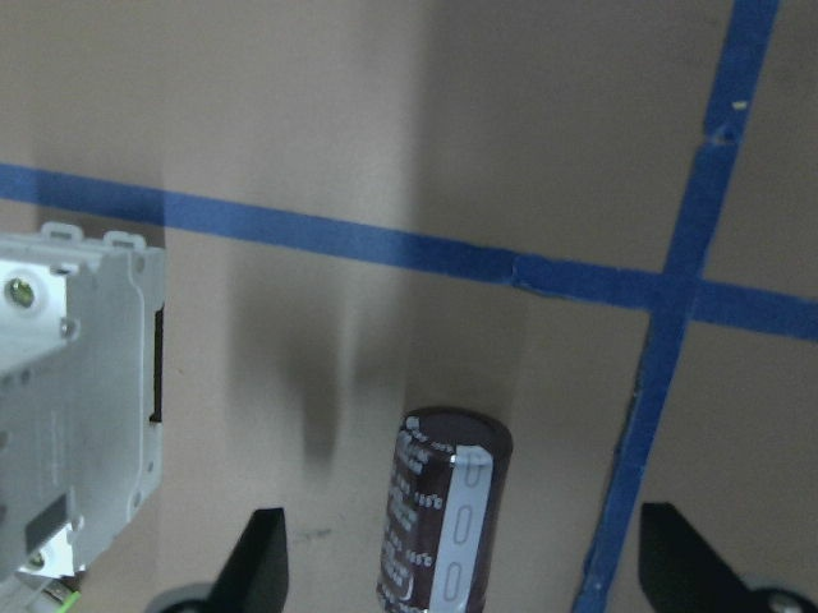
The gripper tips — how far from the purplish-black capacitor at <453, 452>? approx. 30 mm
